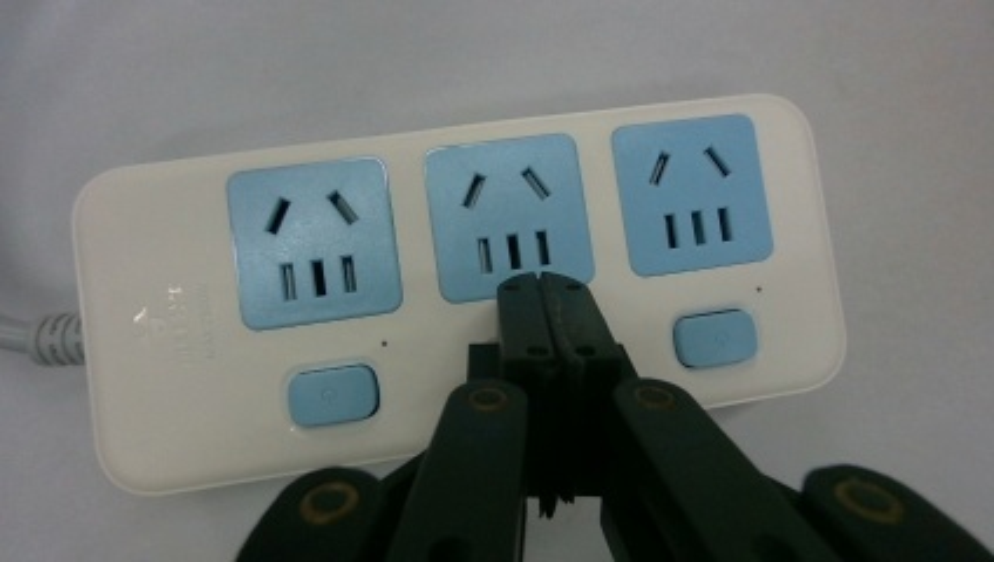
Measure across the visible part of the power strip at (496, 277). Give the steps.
Actual size ≈ 16.8 cm
Opposite edges: (86, 339), (825, 228)
Apparent size = sqrt((825 - 86)^2 + (339 - 228)^2) = 747 px
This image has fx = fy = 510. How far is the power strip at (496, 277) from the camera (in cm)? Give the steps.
Distance = focal length * actual size / apparent size = 510 * 16.8 / 747 = 11.5 cm
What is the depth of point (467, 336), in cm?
11.3
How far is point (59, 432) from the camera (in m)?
0.13
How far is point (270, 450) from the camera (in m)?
0.11
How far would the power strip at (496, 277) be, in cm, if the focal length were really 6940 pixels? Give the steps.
Distance = focal length * actual size / apparent size = 6940 * 16.8 / 747 = 156.1 cm
